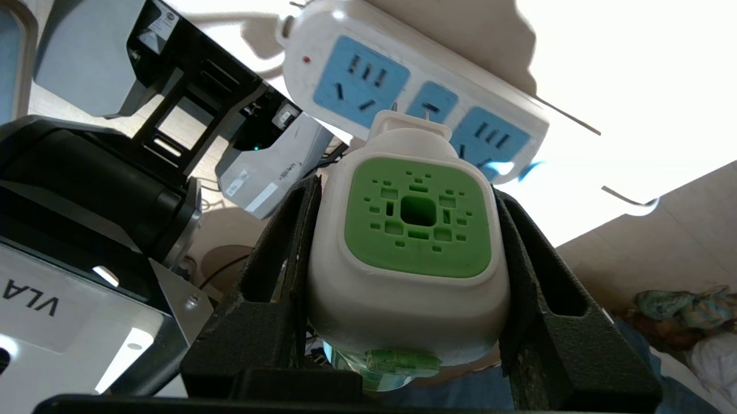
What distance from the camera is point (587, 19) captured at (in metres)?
0.169

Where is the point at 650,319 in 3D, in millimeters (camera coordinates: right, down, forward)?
(1054, 420, 1389)

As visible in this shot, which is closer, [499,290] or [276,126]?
[499,290]

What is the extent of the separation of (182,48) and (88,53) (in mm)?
156

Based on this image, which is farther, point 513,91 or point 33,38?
point 33,38

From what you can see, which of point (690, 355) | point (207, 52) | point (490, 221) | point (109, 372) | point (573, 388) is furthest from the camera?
point (690, 355)

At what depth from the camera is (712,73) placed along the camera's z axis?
0.180 m

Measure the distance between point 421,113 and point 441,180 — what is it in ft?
0.310

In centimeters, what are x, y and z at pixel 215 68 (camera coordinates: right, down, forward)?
(-30.0, -26.9, 71.4)

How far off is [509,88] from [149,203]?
1.124ft

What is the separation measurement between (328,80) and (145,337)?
0.253m

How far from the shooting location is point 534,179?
0.233m

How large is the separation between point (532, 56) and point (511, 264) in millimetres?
140

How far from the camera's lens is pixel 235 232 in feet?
4.167

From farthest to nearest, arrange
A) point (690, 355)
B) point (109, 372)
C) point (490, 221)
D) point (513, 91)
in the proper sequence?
point (690, 355) > point (109, 372) > point (513, 91) > point (490, 221)

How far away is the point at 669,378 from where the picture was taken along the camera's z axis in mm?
994

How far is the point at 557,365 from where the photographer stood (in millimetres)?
68

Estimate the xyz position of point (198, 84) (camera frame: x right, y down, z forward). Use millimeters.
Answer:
(-324, -234, 699)

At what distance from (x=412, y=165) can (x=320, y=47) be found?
10.1 centimetres

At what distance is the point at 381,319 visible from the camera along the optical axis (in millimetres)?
78

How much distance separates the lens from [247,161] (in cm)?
83.1

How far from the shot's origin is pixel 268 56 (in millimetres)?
215

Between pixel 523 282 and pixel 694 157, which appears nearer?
pixel 523 282
